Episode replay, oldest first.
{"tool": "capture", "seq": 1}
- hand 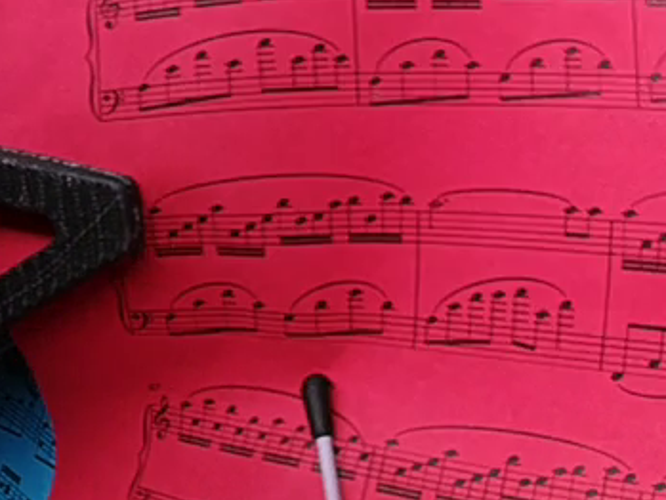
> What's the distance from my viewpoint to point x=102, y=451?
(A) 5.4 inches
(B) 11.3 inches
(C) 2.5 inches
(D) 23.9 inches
A
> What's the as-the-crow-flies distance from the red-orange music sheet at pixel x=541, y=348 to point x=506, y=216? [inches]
0.9 inches
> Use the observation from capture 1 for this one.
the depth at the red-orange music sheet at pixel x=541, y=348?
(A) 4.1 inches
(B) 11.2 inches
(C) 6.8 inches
A
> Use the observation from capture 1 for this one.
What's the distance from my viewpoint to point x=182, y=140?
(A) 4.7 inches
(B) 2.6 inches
A
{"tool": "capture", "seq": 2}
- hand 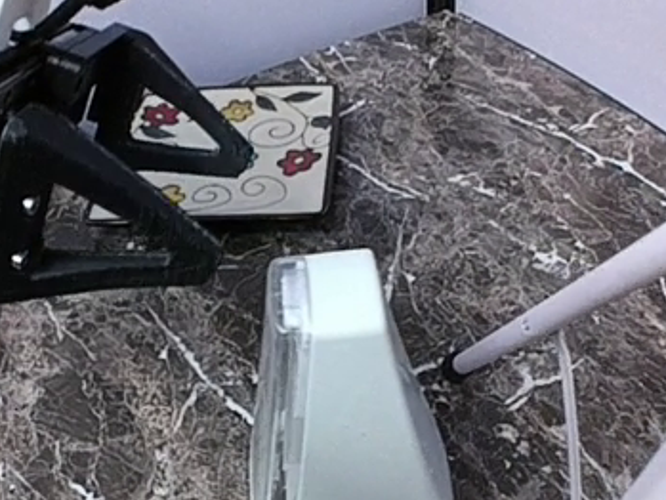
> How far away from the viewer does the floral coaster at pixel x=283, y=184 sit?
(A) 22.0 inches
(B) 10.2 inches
A
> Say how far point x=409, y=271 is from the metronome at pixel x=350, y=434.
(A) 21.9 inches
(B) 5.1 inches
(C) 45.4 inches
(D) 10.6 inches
D
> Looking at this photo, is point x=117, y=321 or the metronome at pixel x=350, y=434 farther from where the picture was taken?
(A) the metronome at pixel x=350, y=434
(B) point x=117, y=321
B
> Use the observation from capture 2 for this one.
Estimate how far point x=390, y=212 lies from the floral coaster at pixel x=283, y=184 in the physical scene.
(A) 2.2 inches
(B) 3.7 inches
B
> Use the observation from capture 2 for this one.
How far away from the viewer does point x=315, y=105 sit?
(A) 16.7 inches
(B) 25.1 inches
B
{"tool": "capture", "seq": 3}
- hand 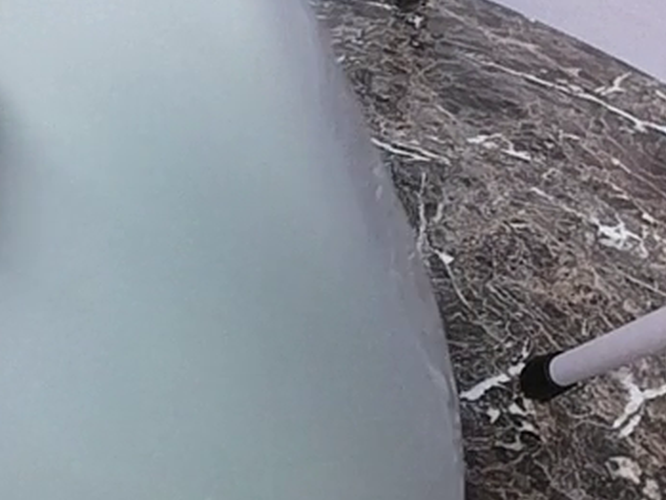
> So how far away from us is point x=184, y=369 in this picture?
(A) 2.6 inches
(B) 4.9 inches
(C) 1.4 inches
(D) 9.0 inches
A
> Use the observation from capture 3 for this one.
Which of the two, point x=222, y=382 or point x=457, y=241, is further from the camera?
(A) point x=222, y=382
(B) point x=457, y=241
B
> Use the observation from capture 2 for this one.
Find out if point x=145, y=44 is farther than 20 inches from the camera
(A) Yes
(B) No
B
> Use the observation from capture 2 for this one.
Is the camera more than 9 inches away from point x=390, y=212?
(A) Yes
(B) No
A
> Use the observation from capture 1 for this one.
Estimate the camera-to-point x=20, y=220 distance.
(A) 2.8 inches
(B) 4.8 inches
B
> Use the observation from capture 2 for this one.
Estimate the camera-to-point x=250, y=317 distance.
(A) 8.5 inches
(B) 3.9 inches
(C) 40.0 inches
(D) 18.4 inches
D
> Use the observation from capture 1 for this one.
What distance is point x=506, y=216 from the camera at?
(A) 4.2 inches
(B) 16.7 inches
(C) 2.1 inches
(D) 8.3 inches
A
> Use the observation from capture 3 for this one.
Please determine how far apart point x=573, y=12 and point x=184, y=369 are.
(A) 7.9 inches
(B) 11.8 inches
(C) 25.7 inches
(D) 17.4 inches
C
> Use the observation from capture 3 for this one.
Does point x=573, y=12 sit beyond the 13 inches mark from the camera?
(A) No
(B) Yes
B
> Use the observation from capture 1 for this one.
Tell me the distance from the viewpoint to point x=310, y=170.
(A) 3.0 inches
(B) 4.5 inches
B
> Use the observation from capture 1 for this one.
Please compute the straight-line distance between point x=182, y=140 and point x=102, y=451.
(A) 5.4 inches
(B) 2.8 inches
B
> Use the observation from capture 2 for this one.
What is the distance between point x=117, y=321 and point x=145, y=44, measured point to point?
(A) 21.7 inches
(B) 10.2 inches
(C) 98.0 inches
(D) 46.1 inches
B
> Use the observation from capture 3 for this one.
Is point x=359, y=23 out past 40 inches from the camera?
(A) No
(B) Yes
A
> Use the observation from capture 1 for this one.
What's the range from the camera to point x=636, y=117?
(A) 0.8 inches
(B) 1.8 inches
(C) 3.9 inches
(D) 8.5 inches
C
